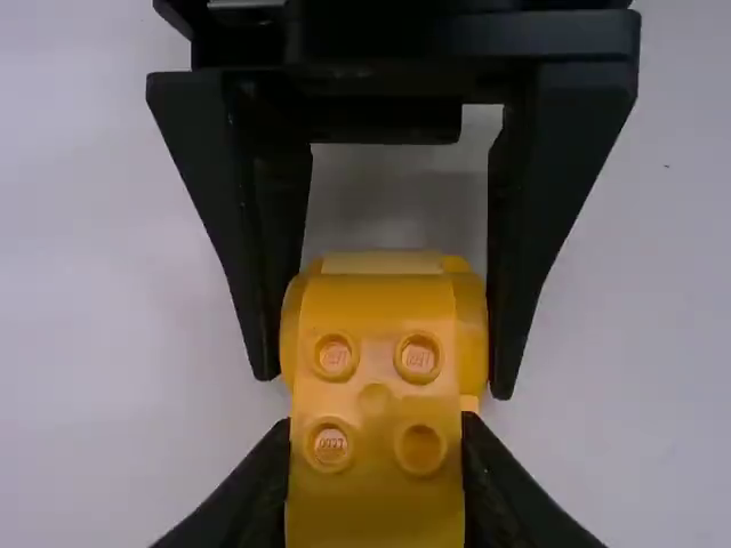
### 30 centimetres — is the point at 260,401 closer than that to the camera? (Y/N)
Y

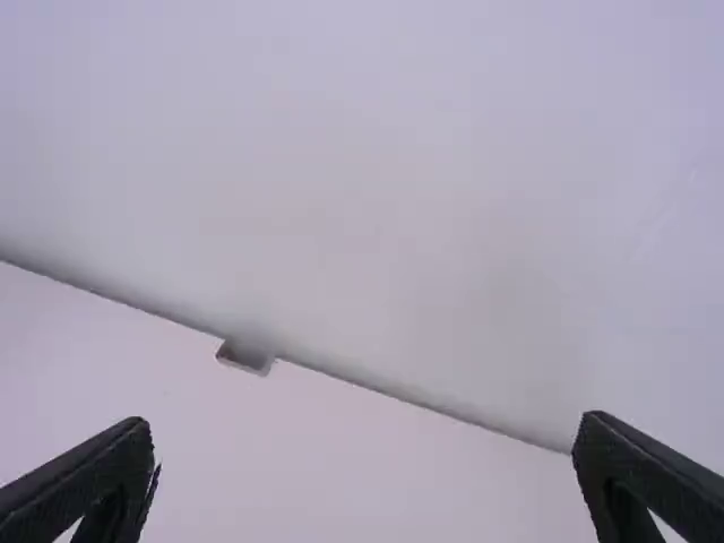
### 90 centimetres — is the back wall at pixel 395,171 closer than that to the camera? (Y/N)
Y

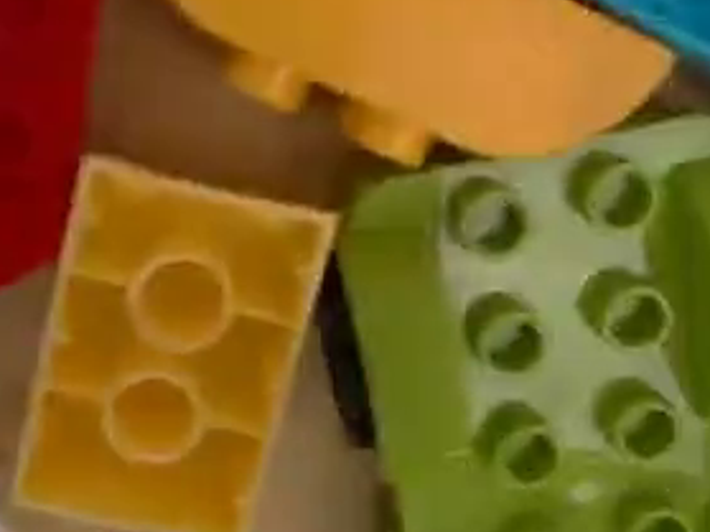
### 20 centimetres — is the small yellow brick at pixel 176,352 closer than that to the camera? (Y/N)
Y

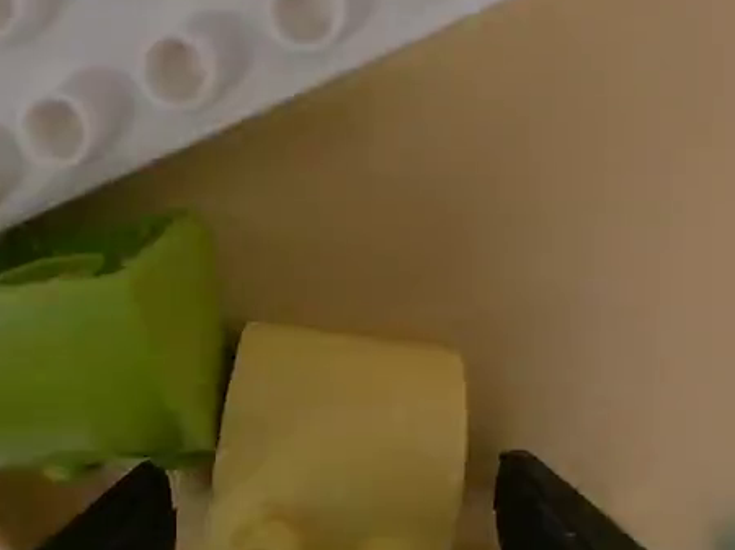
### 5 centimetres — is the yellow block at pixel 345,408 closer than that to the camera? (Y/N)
N

